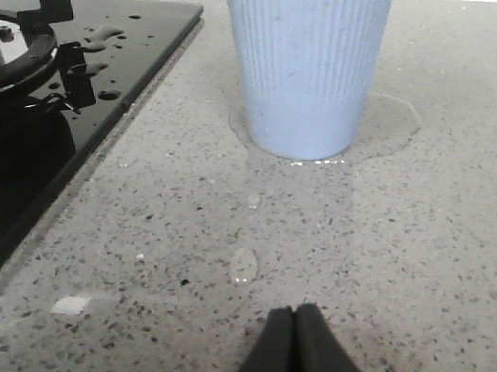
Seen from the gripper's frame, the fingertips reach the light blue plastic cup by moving 4 mm to the right, 67 mm up and 93 mm forward.
